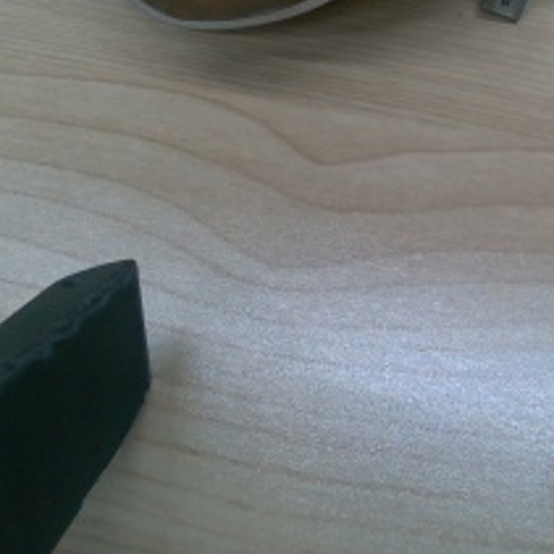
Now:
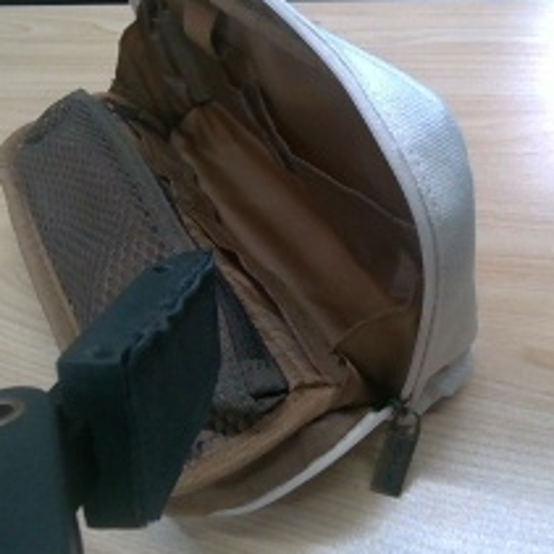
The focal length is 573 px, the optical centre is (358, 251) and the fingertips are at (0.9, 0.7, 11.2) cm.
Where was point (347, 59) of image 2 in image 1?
out of view
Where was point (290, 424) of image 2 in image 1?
out of view
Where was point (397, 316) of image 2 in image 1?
out of view
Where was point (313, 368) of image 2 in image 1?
out of view
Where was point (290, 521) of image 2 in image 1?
[374, 46]
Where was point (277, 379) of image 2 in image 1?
out of view
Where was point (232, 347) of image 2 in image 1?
out of view
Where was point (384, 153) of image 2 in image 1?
out of view
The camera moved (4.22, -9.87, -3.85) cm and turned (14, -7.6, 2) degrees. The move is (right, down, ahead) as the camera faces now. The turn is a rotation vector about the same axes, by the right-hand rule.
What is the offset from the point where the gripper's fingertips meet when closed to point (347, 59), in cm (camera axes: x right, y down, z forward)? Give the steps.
In image 1: out of view, so can't triangulate
Depth by eye: about 13.6 cm
Right of the camera = (x - centre x) * depth / focal length = (347 - 358) * 13.6 / 573 = -0.3 cm
Down from the camera = (y - centre y) * depth / focal length = (59 - 251) * 13.6 / 573 = -4.6 cm
From the fingertips = (right, down, depth) - fingertips = (-0.3, -4.6, 13.6) - (0.9, 0.7, 11.2) = (-1.2, -5.3, 2.4) cm
If I closed now, would that point be between the fingertips? no
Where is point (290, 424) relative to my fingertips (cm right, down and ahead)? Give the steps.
In image 1: out of view, so can't triangulate
Depth by eye: about 15.2 cm
Right of the camera = (x - centre x) * depth / focal length = (290 - 358) * 15.2 / 573 = -1.8 cm
Down from the camera = (y - centre y) * depth / focal length = (424 - 251) * 15.2 / 573 = 4.6 cm
From the fingertips = (right, down, depth) - fingertips = (-1.8, 4.6, 15.2) - (0.9, 0.7, 11.2) = (-2.7, 3.9, 4.0) cm
If I closed now, would that point be between the fingertips? no
